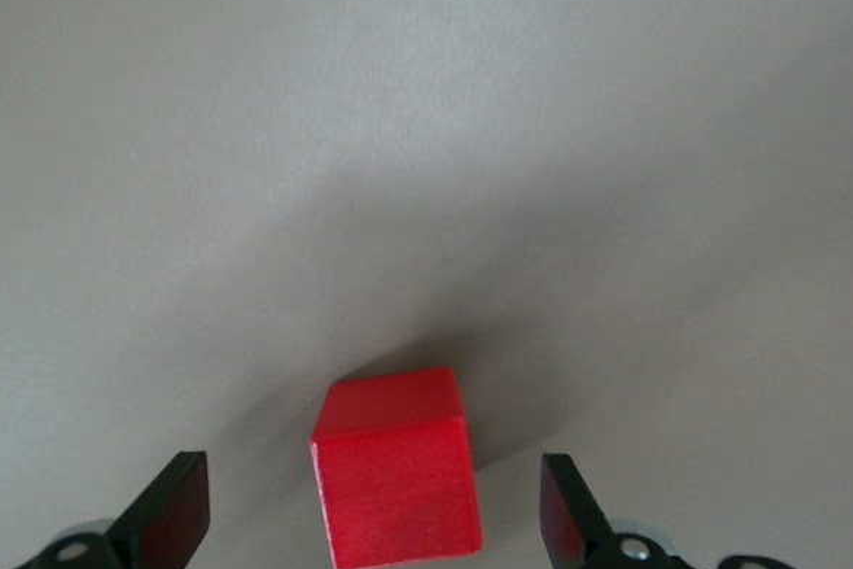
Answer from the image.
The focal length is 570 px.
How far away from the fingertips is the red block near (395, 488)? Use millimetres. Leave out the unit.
10
